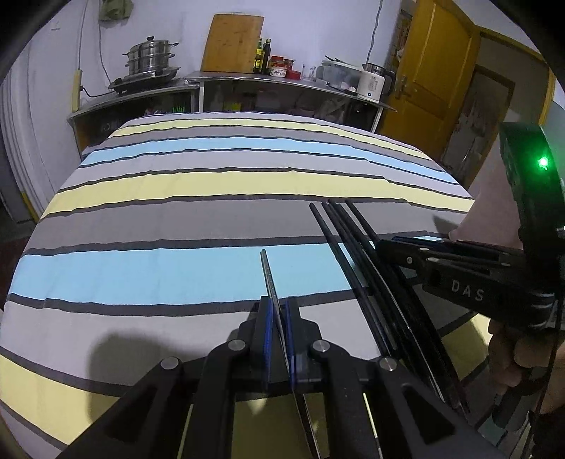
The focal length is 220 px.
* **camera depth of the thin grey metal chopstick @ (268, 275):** 14.2 cm
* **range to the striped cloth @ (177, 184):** 19.0 cm
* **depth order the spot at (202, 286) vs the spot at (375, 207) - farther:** the spot at (375, 207)
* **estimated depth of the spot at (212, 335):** 11.0 cm
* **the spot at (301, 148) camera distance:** 28.3 cm
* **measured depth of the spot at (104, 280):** 11.3 cm
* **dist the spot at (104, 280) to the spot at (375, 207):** 25.7 cm
